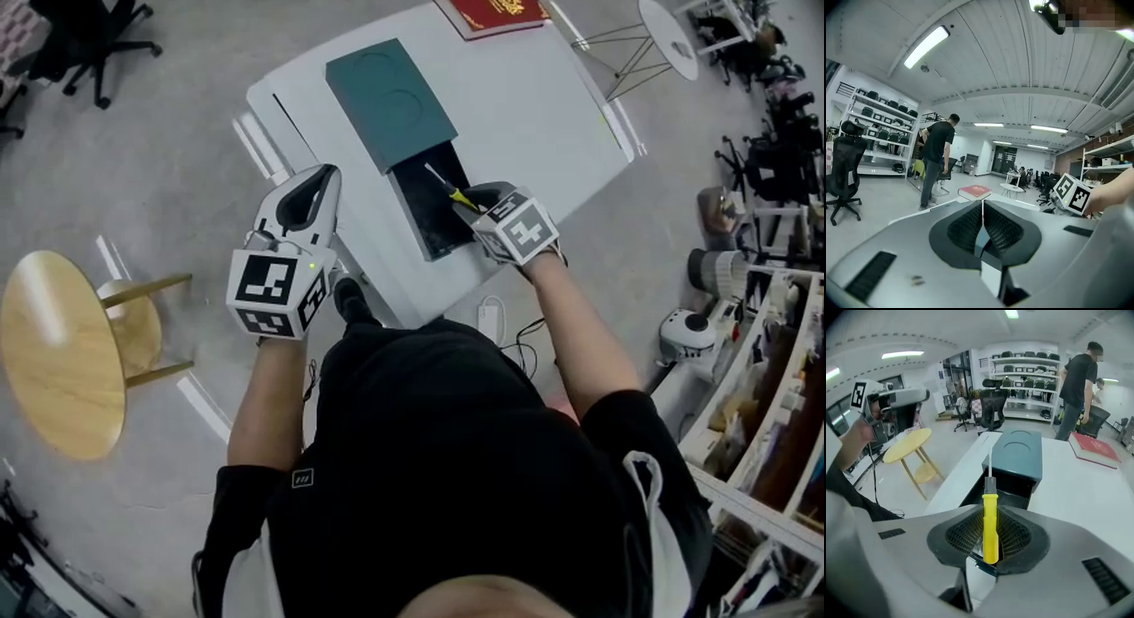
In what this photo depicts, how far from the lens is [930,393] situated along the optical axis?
3379mm

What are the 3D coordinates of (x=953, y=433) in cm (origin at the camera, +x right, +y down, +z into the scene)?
(-80.9, -90.0, 261.7)

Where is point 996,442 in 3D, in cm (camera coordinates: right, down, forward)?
(5.6, -7.0, 28.9)

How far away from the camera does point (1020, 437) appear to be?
0.294 m

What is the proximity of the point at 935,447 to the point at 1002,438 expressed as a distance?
2368mm

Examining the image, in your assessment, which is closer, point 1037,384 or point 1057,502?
point 1057,502

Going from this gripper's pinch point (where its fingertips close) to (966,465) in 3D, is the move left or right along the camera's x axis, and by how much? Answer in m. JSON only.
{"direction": "left", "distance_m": 0.056}

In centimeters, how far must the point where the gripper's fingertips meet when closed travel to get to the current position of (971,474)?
20.0

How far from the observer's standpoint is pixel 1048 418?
210.9 centimetres

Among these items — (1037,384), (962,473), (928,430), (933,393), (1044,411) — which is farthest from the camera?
(933,393)

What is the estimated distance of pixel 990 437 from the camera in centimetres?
45.9

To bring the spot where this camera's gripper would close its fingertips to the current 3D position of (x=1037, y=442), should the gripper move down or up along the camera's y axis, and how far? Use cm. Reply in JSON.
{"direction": "up", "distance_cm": 12.3}

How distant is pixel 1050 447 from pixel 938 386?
588.0cm

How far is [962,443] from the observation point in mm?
2147

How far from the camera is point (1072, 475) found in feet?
0.730

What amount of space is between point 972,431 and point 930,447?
1219 millimetres

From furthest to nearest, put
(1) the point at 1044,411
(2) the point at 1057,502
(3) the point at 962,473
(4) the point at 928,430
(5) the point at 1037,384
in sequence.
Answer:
(1) the point at 1044,411, (5) the point at 1037,384, (4) the point at 928,430, (3) the point at 962,473, (2) the point at 1057,502

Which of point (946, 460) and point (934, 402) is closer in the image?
point (946, 460)

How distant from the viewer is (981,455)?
1.204ft

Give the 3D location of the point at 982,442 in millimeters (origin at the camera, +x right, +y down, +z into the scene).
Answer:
(9, -108, 438)

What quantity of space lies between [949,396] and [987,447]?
20.138 feet

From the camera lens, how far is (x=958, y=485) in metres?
0.282

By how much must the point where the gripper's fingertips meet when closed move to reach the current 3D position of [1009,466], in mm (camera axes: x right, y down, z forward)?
(65, -43, 99)

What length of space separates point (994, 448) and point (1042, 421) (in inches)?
127.08

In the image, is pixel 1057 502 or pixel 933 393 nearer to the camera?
pixel 1057 502

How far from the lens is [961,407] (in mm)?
2152

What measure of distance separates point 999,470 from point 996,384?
142.9cm
